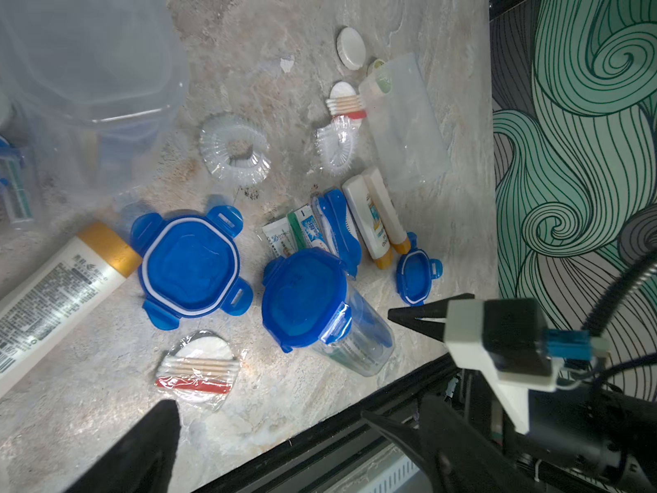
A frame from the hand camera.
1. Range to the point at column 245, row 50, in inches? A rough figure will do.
11 inches.
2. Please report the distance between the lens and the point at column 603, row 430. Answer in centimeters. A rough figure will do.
20 centimeters.
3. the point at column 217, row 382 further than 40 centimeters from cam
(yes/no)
No.
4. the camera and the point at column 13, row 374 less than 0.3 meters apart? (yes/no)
Yes.
